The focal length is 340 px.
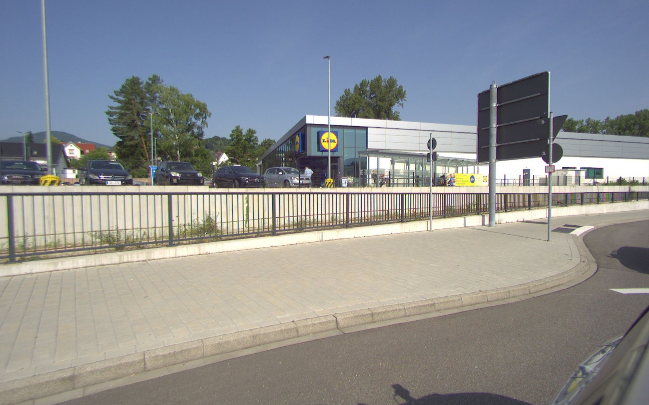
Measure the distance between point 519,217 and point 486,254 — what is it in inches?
393

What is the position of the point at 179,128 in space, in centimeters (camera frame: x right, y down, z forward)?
(-2969, -1428, 7103)

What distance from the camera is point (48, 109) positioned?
1283cm

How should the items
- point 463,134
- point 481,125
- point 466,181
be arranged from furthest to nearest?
1. point 463,134
2. point 466,181
3. point 481,125

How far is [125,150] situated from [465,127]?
65.5m

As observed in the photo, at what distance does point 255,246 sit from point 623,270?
7803 millimetres

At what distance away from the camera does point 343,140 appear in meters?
34.0

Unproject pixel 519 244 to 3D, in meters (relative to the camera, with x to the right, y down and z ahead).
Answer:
(5.34, 1.20, 9.00)

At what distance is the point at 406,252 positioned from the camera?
7742 mm

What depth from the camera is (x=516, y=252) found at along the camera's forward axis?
26.0 ft

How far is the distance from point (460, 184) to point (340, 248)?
23.3 meters

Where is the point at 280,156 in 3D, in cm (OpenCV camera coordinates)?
(-546, -548, 4552)

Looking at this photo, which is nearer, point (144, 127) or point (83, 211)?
point (83, 211)

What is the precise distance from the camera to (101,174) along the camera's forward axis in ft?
46.2

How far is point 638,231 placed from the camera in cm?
1310

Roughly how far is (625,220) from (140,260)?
22.0 meters

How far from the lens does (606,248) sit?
9229 millimetres

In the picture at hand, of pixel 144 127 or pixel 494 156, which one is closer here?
pixel 494 156

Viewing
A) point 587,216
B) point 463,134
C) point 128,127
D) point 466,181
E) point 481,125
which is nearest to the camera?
point 481,125

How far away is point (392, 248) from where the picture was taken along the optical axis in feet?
26.7

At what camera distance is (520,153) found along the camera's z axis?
42.1 feet

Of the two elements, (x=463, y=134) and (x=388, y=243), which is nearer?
(x=388, y=243)

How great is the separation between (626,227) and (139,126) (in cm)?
7997
